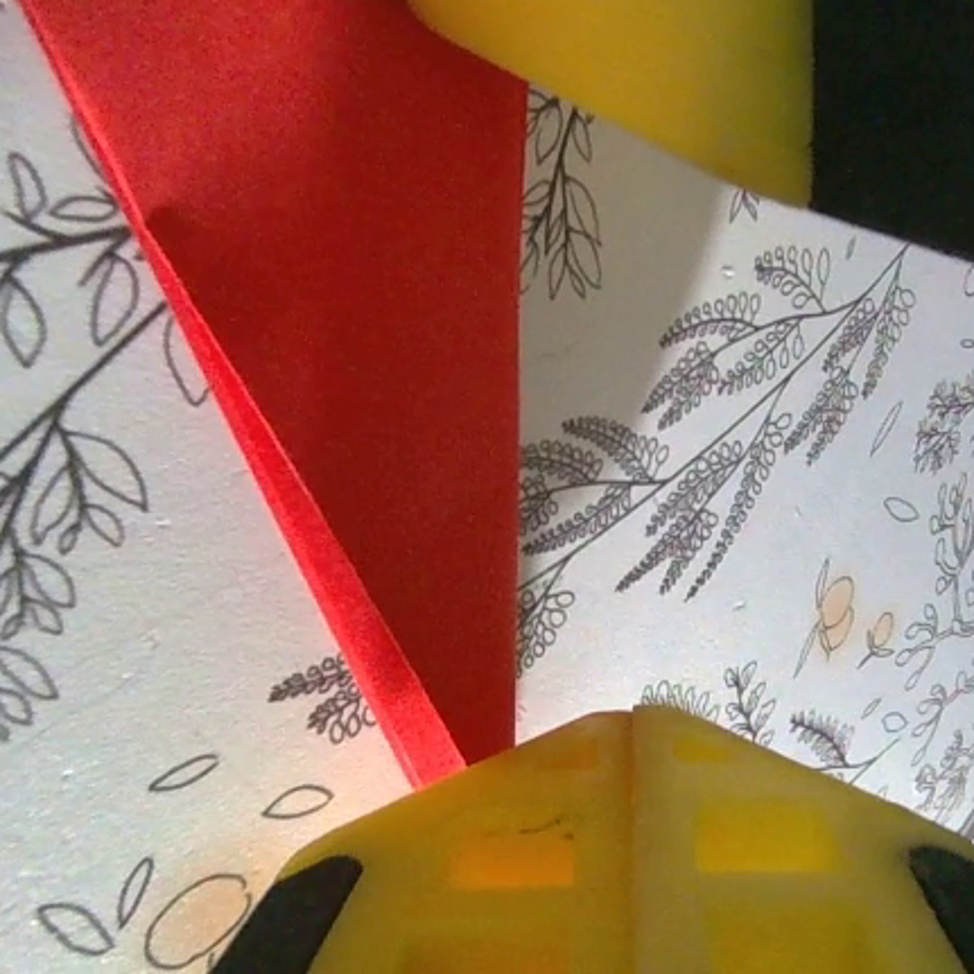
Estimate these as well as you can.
Prompt: If the gripper were to line up with the paper at pixel (342, 274), would it shift left or right?
Response: Left

Prompt: At what distance from the camera does the paper at pixel (342, 274) appear, in cm? Roughly is fine.
Response: Around 7 cm

Prompt: How far is the paper at pixel (342, 274) from the tool's pointing line, up or down, in the wrist camera image, in cm? Roughly is fine.
Response: Up: 5 cm

